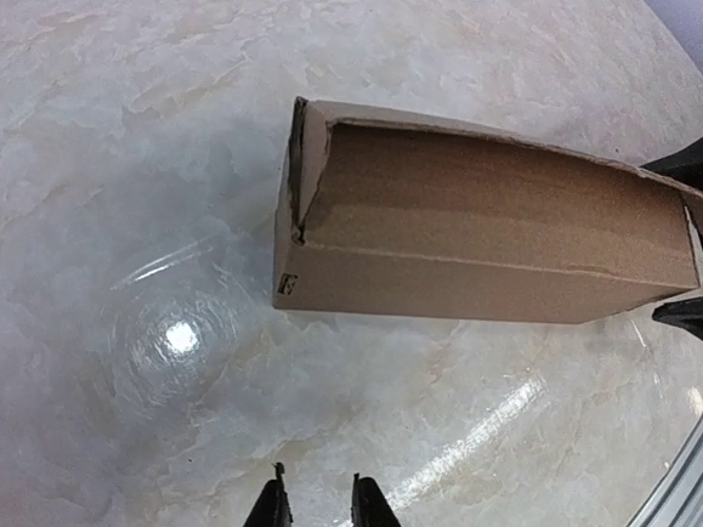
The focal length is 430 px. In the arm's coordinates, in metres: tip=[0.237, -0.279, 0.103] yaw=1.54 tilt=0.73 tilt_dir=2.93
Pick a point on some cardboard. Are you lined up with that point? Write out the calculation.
Cardboard: at (413, 214)
Where the gripper would land if it went straight down: (286, 447)
Error right in the image ~ 0.030 m
Error up in the image ~ 0.075 m
Image right, in the arm's axes = (cos(yaw), sin(yaw)) = (cos(1.54), sin(1.54)) = (0.031, 1.000)
Image up, in the arm's axes = (-sin(yaw), cos(yaw)) = (-1.000, 0.031)
Move = error right * image right + error up * image up = 0.030 * (0.031, 1.000) + 0.075 * (-1.000, 0.031) = (-0.074, 0.032) m
New position = tip + move = (0.237, -0.279) + (-0.074, 0.032) = (0.163, -0.247) m
Distance to move = sqrt((-0.074)**2 + 0.032**2) = 0.081 m
Lined up (within 0.02 m)? 0.081 >= 0.02, so no
